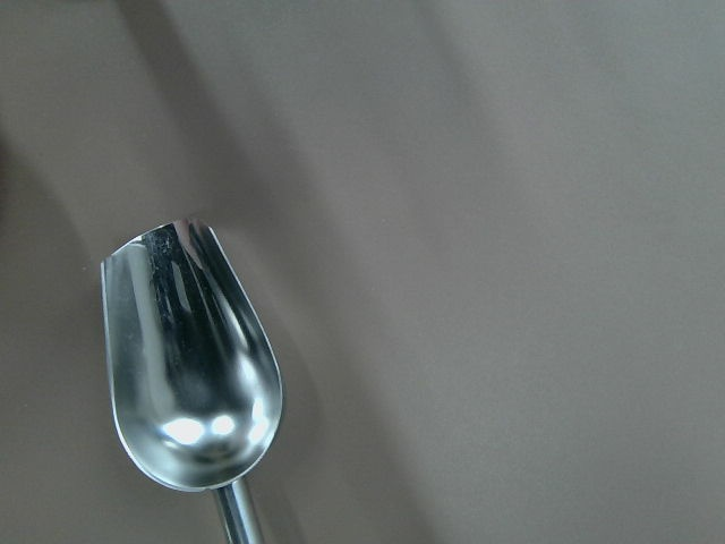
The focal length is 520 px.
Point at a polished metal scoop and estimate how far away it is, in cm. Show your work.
Pixel: (192, 363)
Edge pixels: (175, 222), (208, 490)
Size in pixels = √((208 − 175)² + (490 − 222)²) = 270 px
Physical size ≈ 14.6 cm
Distance = focal length × physical size / size in pixels = 520 × 14.6 / 270 = 28.1 cm
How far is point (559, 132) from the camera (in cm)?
28.3
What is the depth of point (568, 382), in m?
0.299
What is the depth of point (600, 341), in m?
0.294
